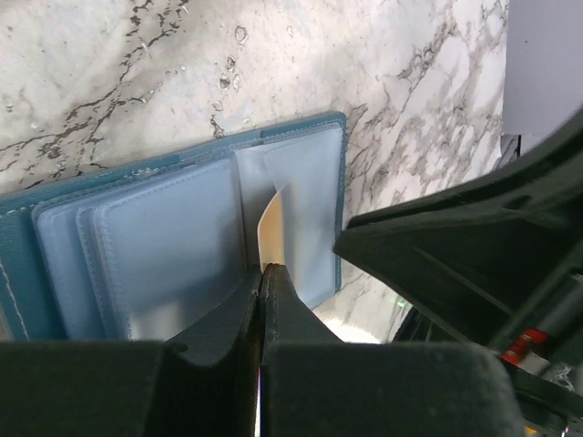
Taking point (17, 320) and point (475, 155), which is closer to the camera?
point (17, 320)

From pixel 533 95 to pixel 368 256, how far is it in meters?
0.429

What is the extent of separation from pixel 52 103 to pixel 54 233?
0.034 m

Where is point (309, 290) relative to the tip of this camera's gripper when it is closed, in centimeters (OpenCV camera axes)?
(1.9, 1.7, 5.7)

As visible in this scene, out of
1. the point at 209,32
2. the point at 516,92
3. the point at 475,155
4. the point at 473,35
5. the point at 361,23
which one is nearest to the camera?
the point at 209,32

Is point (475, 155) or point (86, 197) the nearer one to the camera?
point (86, 197)

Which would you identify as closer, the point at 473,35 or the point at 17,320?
the point at 17,320

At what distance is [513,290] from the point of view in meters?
0.162

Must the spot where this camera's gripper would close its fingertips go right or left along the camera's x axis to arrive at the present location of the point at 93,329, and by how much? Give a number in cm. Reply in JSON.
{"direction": "left", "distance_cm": 4.7}

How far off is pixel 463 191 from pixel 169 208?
126 millimetres

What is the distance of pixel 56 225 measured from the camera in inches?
3.87

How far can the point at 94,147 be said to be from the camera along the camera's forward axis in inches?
4.38

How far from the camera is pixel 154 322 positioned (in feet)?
0.411

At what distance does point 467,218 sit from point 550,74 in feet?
1.366

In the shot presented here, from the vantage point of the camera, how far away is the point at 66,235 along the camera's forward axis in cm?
10.1

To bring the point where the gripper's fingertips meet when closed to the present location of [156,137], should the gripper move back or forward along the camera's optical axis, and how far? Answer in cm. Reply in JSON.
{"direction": "back", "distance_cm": 2.3}

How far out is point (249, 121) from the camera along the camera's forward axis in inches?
6.17

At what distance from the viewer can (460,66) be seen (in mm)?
331

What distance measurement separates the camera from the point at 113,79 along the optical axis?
0.112 metres

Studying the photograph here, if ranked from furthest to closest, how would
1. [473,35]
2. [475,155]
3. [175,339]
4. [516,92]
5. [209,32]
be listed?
1. [516,92]
2. [475,155]
3. [473,35]
4. [209,32]
5. [175,339]

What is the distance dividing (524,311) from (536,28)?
0.418 m

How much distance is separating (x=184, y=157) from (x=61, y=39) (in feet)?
0.157

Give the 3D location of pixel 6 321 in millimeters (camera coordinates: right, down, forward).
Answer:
(-73, 26, 98)

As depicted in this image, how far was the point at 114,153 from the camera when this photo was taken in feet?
0.381

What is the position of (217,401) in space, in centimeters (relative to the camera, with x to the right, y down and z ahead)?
(-1.0, 2.4, 5.2)

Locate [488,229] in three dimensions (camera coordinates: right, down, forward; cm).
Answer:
(7.8, 0.5, 15.8)

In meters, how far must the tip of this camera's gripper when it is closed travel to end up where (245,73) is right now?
0.076
